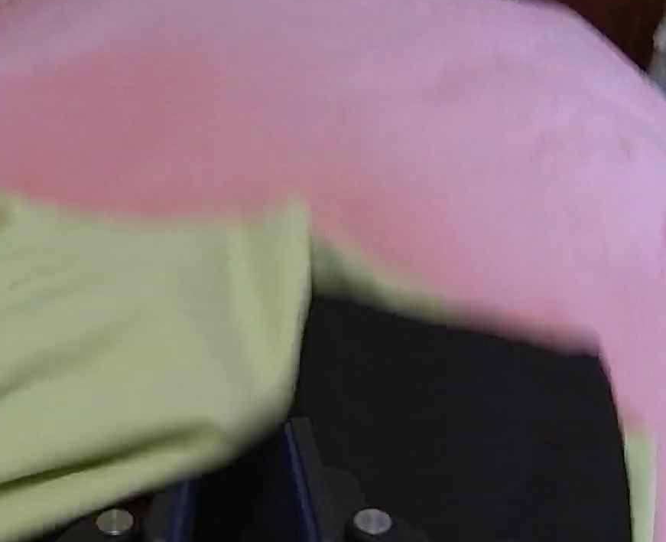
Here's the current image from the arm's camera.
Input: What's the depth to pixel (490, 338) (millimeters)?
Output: The depth is 224 mm.
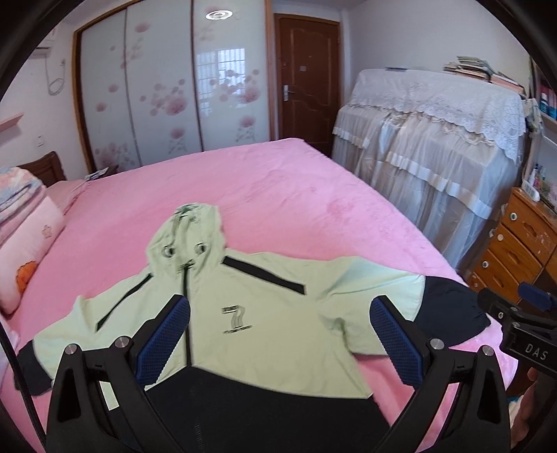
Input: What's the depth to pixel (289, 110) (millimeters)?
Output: The depth is 2441 mm.
